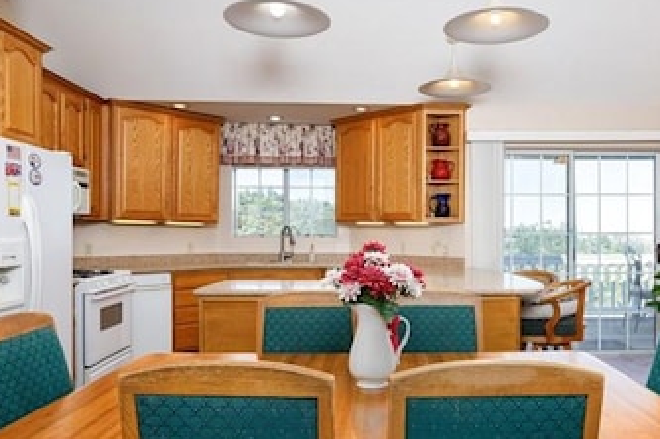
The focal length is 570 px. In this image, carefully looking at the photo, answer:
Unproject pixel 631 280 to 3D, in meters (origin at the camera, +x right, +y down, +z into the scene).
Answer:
(2.88, 0.58, 5.14)

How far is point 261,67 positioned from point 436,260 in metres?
2.30

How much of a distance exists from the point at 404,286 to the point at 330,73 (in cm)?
356

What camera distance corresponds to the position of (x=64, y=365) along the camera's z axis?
6.35 feet

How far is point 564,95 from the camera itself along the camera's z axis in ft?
16.4

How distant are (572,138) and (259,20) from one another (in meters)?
3.60

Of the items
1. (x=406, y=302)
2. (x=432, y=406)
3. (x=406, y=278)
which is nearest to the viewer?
(x=432, y=406)

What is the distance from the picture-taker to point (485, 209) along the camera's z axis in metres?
5.12

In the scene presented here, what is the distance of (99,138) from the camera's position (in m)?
5.21

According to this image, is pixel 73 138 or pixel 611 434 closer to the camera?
pixel 611 434

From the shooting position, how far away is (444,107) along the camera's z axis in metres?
5.11

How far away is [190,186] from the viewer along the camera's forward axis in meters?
5.66

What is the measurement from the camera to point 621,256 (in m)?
5.16

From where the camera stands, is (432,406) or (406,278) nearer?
(432,406)

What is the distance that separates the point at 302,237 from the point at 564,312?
129 inches

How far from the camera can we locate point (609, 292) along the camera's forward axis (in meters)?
5.17

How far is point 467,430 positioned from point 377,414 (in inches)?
16.3

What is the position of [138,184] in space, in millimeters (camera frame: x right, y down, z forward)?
(-1653, -299, 5343)

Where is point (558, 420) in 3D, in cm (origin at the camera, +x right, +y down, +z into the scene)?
(45, 39, 105)

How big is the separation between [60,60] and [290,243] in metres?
2.61

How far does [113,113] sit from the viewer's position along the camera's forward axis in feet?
17.3

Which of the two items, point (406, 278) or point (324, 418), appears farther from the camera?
point (406, 278)

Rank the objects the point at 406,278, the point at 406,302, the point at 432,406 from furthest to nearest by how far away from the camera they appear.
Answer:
1. the point at 406,302
2. the point at 406,278
3. the point at 432,406
